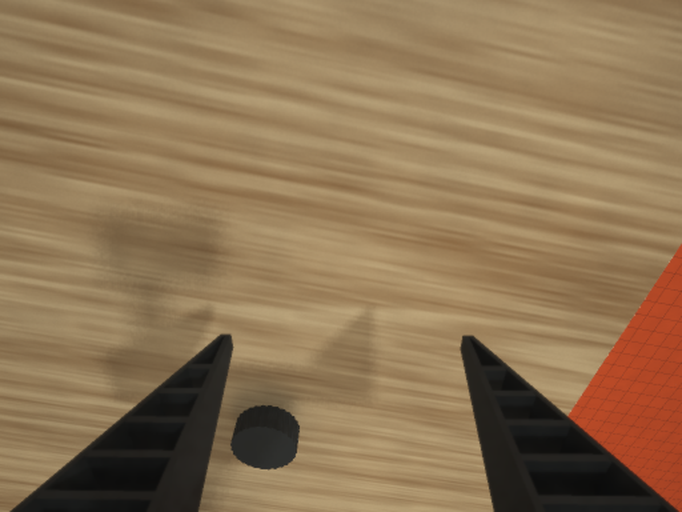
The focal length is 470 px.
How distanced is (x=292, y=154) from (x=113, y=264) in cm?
9.9

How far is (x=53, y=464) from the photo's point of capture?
0.287 m

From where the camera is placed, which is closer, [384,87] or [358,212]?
[384,87]

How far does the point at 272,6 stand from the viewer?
0.511ft

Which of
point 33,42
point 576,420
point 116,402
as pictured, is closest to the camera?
point 33,42

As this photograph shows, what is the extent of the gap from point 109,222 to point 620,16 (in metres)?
0.207

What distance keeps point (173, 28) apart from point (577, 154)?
0.154m

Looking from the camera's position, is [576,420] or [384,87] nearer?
[384,87]

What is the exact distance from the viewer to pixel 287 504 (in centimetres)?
30.2

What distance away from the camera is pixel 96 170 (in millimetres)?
187

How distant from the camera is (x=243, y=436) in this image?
0.247 meters

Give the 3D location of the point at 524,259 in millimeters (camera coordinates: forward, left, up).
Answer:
(203, -80, -1)

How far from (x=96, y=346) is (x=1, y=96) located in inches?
4.80

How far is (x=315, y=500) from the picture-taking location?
0.299 m

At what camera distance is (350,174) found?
7.29 inches

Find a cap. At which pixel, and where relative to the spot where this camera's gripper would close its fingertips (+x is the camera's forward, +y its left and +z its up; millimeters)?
(265,438), offset (104, 42, -70)

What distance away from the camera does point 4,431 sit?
0.893 ft

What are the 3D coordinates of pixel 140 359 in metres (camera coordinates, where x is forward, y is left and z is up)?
(0.240, 0.103, -0.053)
